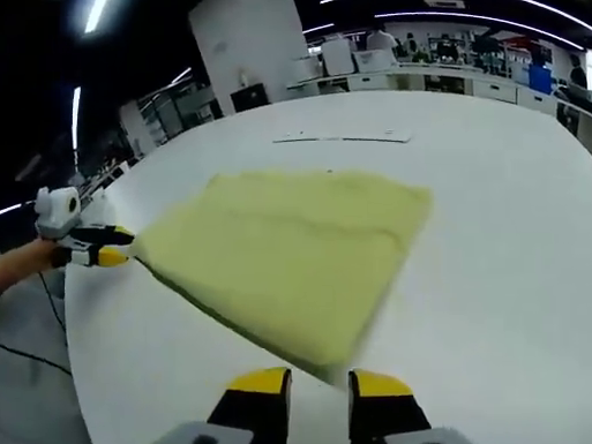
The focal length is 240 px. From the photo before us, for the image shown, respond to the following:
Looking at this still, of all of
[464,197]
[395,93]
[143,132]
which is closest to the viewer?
[464,197]

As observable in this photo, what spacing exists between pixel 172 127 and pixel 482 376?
6.15 metres

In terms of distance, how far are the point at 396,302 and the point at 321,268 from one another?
65 mm

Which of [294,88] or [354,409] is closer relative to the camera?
[354,409]

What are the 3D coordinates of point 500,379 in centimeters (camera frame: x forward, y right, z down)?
(8.0, 11.7, 8.6)

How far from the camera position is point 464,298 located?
5.33 inches

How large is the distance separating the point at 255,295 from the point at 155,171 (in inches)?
34.04

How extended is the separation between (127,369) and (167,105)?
19.935ft

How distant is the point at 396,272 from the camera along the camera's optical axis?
172mm

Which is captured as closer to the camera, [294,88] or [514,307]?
[514,307]

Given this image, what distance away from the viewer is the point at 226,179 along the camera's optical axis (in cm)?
39.8

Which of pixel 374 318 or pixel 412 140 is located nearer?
pixel 374 318

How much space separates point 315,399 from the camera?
109mm

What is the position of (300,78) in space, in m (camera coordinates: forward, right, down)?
(2.439, 0.022, -1.642)

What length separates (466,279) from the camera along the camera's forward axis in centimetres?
14.6

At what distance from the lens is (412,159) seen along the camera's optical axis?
307 mm

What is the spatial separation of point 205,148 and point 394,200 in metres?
0.69

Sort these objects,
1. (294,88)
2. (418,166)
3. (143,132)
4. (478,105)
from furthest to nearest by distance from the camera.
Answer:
(143,132) → (294,88) → (478,105) → (418,166)

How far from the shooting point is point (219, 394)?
12.5 centimetres

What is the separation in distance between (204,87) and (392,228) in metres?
3.92

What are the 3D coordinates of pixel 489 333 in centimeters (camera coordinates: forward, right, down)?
(10.7, 12.4, 6.7)

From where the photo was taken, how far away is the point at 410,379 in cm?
10.7

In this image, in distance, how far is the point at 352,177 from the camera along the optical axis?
296mm
